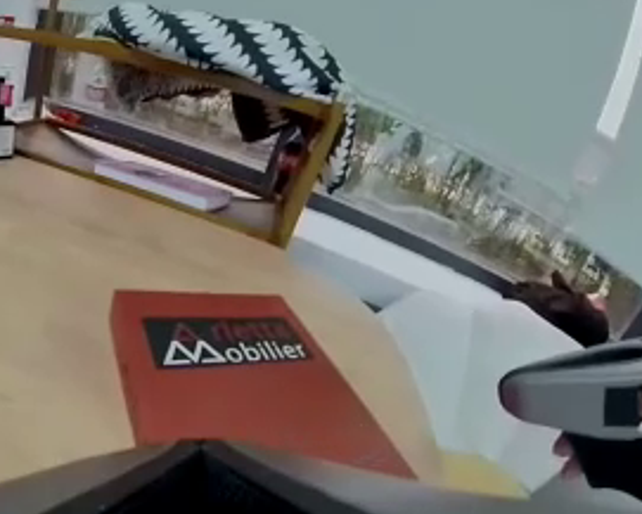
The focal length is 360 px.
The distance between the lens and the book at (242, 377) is 23.3 cm.
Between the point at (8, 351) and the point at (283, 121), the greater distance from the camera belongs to the point at (283, 121).
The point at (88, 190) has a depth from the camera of 44.7 cm.
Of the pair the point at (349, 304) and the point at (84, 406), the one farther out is the point at (349, 304).
